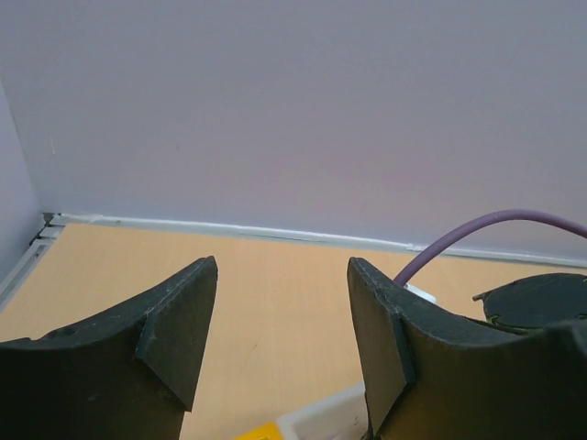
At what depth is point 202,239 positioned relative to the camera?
557mm

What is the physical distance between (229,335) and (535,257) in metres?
0.60

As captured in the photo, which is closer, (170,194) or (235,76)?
(235,76)

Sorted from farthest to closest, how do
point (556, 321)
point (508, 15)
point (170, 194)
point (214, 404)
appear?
1. point (170, 194)
2. point (508, 15)
3. point (214, 404)
4. point (556, 321)

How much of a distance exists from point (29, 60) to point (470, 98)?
0.57m

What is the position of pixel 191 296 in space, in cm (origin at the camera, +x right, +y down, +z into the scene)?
(-3.4, 2.3, 11.8)

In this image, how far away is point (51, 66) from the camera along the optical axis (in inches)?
17.23

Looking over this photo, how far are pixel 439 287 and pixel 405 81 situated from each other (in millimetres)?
313

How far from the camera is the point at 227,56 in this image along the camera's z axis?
444 mm

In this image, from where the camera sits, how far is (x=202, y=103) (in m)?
0.48

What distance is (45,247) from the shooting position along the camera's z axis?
49.9cm

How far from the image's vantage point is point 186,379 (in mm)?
113

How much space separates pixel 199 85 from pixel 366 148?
0.25 meters

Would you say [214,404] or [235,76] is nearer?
[214,404]

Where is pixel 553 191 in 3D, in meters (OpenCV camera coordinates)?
(0.436, -0.058, 0.602)

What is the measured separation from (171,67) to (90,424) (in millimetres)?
465

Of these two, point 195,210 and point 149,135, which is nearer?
point 149,135

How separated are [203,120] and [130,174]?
145mm

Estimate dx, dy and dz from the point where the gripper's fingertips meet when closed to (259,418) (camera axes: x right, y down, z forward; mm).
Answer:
(-31, 174, 202)

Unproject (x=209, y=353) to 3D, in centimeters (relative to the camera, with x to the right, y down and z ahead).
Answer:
(-9.7, 14.4, 40.1)

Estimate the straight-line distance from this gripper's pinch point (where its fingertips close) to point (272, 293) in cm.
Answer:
35.1

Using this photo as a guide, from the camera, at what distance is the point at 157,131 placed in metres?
0.50

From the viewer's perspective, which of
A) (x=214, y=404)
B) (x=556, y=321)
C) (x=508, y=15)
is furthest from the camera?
(x=508, y=15)

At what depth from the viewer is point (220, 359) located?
0.40 meters

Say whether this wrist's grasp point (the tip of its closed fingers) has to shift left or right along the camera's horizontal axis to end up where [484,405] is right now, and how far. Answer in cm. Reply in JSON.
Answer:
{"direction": "right", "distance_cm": 3.3}

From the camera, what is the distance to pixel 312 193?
0.58 meters

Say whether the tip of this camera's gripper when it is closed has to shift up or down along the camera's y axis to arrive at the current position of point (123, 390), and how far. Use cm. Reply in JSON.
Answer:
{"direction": "down", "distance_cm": 1.8}
